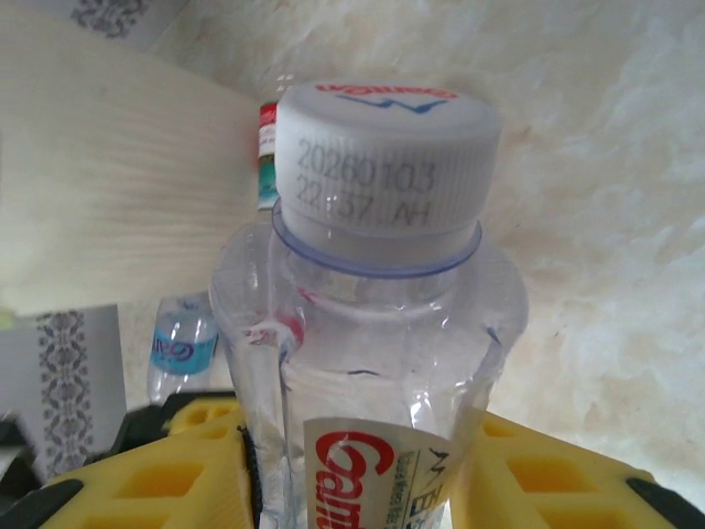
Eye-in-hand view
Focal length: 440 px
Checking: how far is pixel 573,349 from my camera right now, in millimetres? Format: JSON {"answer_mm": 273}
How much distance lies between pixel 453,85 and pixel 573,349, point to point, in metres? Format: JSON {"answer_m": 0.206}
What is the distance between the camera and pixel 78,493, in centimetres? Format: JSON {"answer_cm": 6.0}
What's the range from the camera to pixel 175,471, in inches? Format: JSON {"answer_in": 2.8}
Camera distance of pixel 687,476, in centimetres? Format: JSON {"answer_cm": 23.6}
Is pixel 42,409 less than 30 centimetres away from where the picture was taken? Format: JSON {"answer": false}
